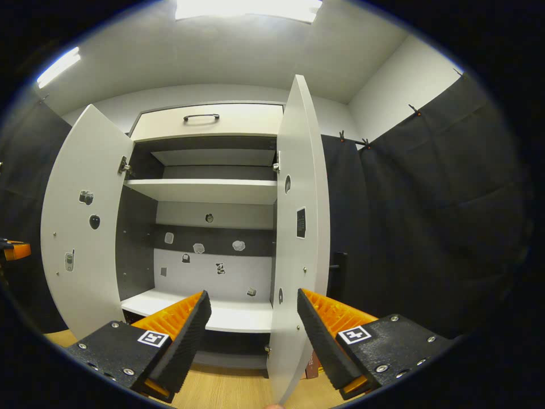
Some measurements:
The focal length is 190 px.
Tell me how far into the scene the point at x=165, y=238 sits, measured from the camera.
approximately 65.7cm
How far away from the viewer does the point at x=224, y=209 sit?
approximately 73.1cm
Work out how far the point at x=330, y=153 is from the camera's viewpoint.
approximately 108.7cm
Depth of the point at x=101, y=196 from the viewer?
approximately 31.6cm
